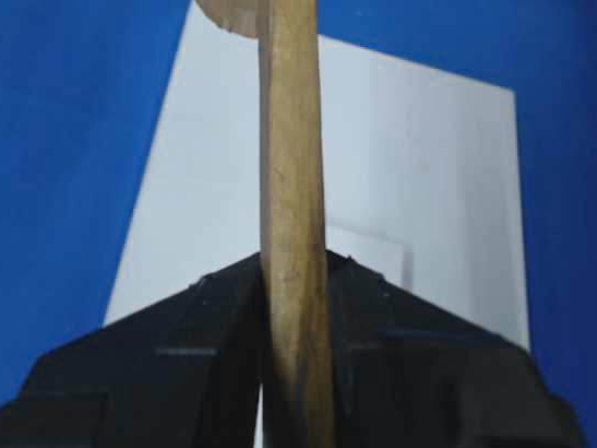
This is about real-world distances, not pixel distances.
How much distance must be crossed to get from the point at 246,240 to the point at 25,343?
0.386 ft

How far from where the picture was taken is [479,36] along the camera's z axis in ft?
1.628

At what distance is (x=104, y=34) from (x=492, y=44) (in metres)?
0.261

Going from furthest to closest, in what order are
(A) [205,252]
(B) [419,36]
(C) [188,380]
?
(B) [419,36] > (A) [205,252] > (C) [188,380]

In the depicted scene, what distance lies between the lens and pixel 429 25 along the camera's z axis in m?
0.489

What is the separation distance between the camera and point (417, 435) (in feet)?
0.220

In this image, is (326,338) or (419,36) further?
(419,36)

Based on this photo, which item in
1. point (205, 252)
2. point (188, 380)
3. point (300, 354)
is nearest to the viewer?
point (188, 380)

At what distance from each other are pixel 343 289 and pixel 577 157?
39.3cm

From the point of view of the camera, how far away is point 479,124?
17.92 inches

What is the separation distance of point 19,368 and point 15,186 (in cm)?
9.5

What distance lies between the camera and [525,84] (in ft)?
1.584

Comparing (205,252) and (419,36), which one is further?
(419,36)

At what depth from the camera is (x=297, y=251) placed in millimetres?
124

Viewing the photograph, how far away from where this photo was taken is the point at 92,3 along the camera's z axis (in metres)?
0.427

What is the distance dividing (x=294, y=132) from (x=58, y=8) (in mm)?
338

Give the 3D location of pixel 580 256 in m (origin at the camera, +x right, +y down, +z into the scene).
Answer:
(0.168, 0.019, 0.421)

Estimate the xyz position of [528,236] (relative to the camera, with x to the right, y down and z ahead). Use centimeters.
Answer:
(13.7, 0.7, 42.0)

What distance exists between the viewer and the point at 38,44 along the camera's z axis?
40.3cm

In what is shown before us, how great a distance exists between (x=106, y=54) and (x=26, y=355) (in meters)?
0.183

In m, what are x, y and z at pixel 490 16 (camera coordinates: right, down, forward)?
(0.137, -0.148, 0.509)

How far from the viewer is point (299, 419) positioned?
0.117 metres

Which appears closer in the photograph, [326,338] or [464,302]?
[326,338]
